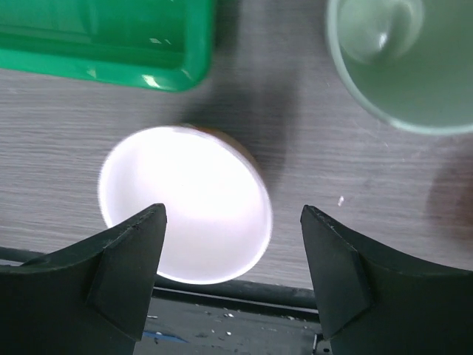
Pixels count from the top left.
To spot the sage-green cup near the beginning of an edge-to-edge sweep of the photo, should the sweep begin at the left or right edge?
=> Right.
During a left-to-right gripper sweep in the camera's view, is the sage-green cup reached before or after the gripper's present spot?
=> After.
